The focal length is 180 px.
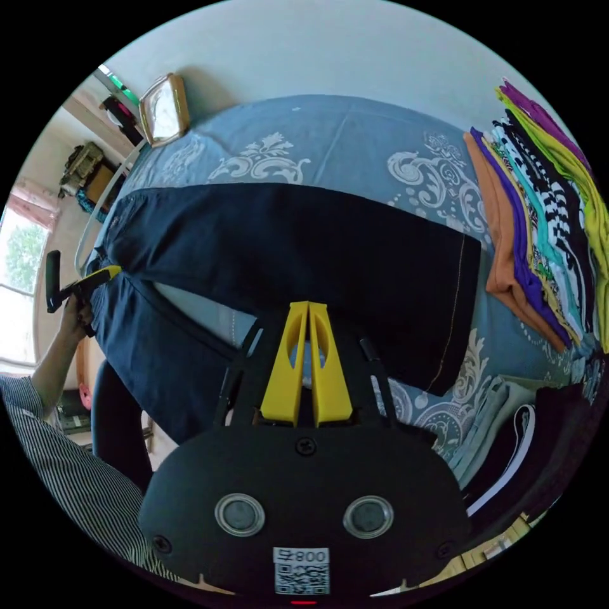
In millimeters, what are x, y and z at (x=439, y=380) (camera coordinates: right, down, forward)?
(196, 106, 210)

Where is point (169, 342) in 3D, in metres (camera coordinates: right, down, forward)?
(-0.289, 0.067, 0.298)

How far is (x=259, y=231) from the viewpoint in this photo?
0.288 m

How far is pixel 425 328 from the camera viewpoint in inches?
8.76

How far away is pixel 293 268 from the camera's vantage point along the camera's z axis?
0.270 metres

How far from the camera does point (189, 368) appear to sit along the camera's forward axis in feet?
0.922

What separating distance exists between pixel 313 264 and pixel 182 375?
0.322m

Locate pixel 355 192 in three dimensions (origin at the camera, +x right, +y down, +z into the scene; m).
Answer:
(0.088, -0.217, 0.282)

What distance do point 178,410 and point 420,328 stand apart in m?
0.463

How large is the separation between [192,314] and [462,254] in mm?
506

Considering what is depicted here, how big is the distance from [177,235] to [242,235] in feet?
0.631

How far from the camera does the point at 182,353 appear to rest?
289 mm

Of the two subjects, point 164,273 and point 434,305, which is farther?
point 164,273

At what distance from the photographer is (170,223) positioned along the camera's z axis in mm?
341

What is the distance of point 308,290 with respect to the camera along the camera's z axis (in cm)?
26.2

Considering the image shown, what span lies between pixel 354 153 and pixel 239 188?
266mm

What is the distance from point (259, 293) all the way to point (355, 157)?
0.354m

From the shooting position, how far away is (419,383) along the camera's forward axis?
218mm

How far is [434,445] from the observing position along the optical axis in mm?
194
